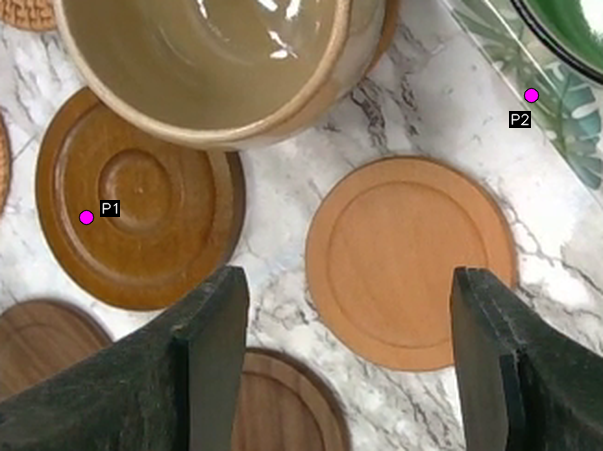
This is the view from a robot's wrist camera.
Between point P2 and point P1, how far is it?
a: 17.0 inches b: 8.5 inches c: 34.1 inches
b

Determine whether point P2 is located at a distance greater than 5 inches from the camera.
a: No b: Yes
b

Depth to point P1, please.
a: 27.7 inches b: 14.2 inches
b

